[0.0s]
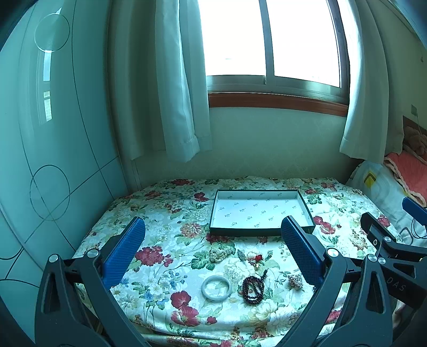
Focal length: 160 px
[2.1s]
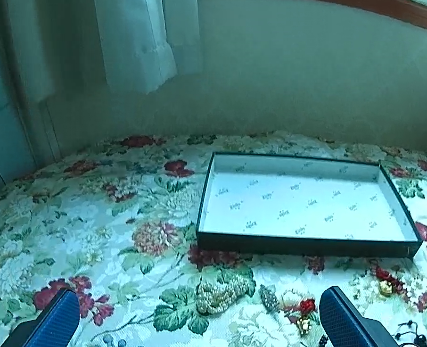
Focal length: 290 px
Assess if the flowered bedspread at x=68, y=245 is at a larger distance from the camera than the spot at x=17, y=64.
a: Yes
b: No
b
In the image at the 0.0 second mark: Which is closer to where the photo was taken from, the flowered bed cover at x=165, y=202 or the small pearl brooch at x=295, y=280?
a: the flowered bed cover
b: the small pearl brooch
b
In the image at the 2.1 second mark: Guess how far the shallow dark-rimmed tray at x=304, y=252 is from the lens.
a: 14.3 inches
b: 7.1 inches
a
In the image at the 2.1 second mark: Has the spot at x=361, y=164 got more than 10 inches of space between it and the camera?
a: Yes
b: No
a
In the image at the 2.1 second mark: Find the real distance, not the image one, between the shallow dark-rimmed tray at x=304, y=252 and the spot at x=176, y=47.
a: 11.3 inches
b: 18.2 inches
b
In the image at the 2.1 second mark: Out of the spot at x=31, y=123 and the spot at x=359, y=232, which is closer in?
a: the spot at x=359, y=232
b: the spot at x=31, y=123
a
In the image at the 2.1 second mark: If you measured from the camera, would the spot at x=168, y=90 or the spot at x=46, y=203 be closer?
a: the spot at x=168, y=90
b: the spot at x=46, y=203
b
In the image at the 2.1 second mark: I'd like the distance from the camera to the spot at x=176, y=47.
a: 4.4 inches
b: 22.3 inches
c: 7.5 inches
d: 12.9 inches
b
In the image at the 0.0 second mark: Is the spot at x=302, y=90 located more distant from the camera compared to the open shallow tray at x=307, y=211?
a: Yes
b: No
a
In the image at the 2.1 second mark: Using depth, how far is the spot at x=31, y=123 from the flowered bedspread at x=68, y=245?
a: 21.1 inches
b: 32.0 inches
a
